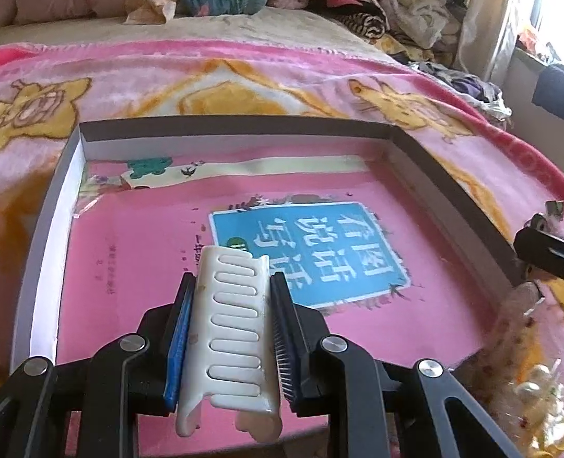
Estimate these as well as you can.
The estimated depth of the surface at (303, 147) from the camera is 28.7 cm.
The direct distance between the surface at (103, 341) and the surface at (303, 147) works out to 22.8 cm.
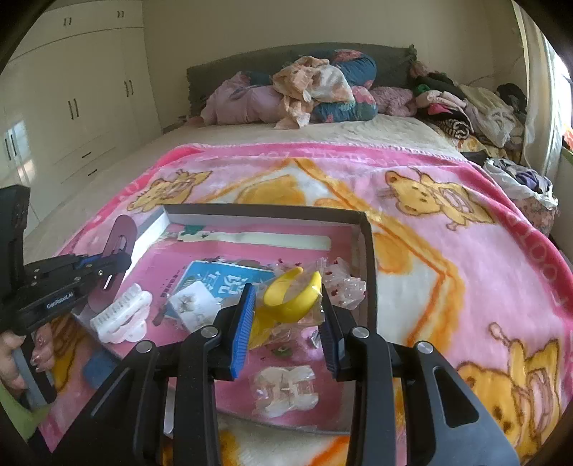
The estimated depth of the surface at (402, 282) from the camera is 20.3 cm.
The direct distance between the surface at (199, 150) and the surface at (314, 177) works out to 46.0 cm.
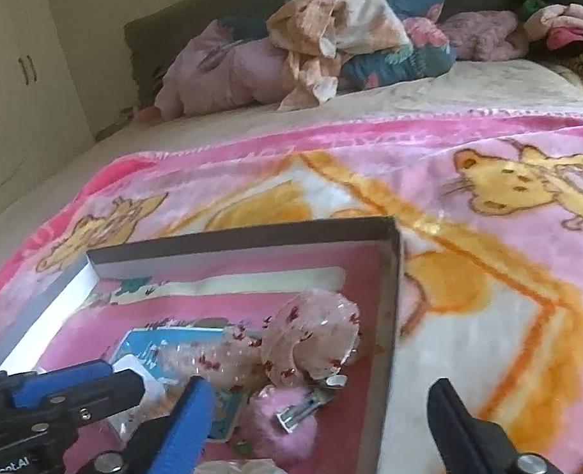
The estimated depth of the surface at (136, 120) from the camera is 185.5 cm.
The direct distance between the surface at (130, 73) and the surface at (172, 125) works out to 137.2 cm.
